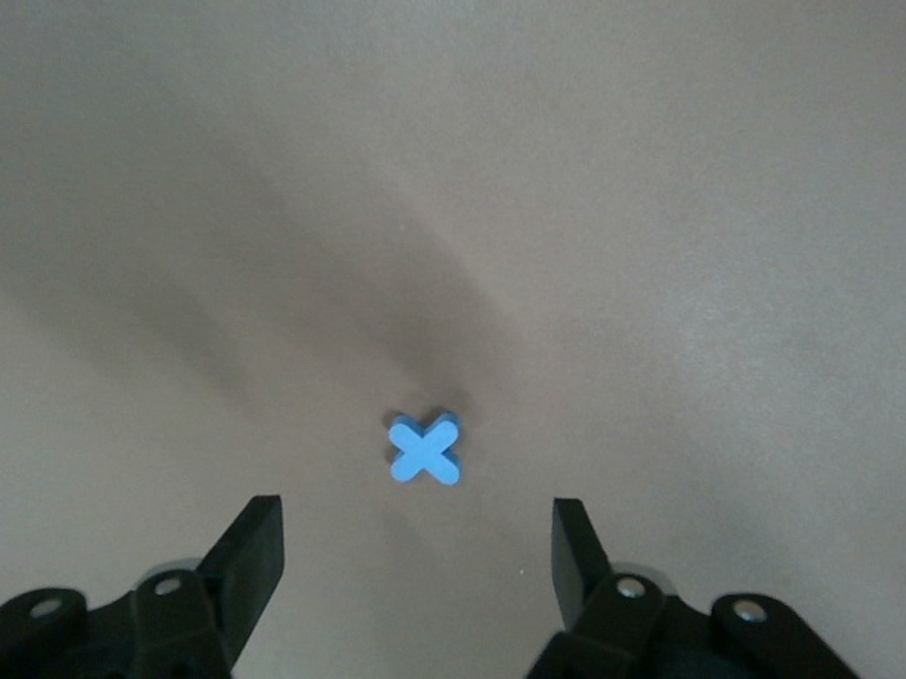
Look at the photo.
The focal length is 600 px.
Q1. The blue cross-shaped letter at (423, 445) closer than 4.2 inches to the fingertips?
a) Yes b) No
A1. a

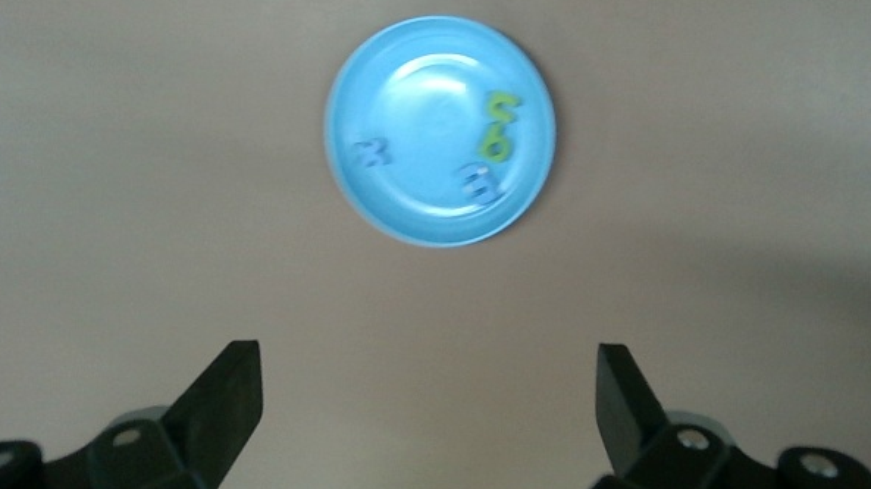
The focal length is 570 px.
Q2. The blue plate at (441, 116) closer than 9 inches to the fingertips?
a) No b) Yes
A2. a

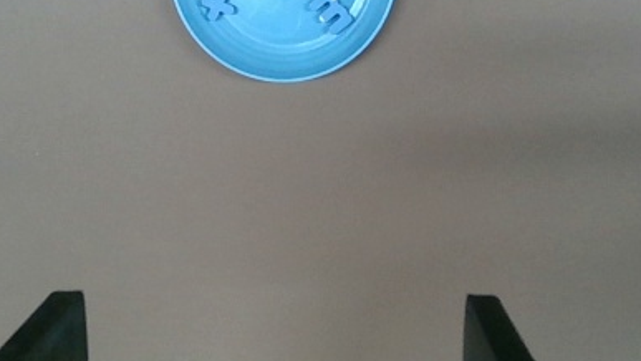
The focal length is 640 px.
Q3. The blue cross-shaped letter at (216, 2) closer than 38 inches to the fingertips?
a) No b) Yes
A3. b

